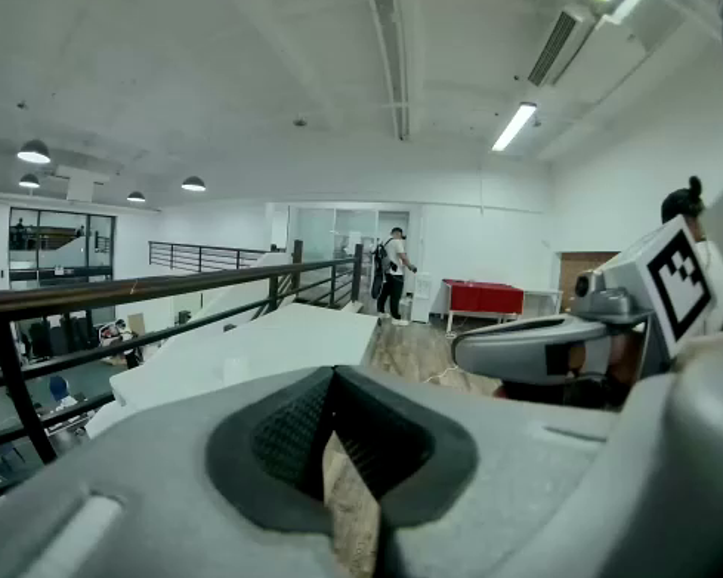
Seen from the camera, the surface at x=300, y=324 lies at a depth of 1.2 m.
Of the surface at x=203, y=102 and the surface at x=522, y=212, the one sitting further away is the surface at x=522, y=212.
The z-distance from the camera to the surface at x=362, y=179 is 4.2 m.
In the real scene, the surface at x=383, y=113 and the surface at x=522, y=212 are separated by 3.4 m, point to point.
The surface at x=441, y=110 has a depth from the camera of 3.0 m.
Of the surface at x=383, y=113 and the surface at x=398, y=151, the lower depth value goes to the surface at x=383, y=113.
